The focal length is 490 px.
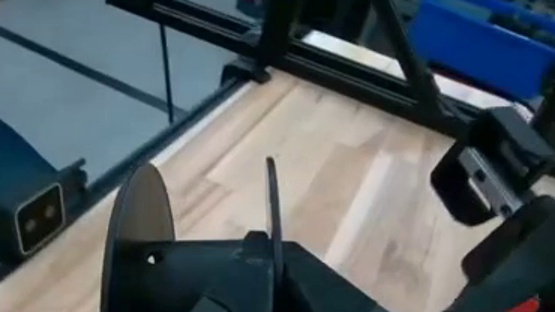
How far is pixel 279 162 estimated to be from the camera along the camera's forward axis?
502mm

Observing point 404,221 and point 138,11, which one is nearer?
point 404,221

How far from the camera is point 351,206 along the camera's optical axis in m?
0.470

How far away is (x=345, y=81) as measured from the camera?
658 millimetres

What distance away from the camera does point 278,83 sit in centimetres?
64.8

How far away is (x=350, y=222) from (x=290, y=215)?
0.186 feet

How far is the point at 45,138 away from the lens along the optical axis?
1591 millimetres

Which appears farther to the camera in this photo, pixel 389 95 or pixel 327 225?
pixel 389 95

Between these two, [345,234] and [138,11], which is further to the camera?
[138,11]

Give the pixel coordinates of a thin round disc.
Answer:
(143, 209)

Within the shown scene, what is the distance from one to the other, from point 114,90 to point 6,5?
956 mm

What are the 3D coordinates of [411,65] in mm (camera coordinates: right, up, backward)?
(160, 109, -609)

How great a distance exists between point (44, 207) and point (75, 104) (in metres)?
1.607

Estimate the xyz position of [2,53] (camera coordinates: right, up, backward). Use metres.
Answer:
(-1.175, 0.440, -1.970)

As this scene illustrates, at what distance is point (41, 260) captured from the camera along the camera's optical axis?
0.331 metres

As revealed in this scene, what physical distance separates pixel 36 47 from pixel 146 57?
47.7 cm

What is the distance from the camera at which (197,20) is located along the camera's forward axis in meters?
0.716

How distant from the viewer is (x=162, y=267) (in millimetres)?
133
